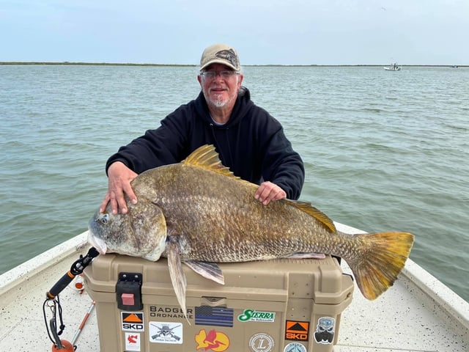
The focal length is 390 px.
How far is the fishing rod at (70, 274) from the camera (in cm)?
220.7
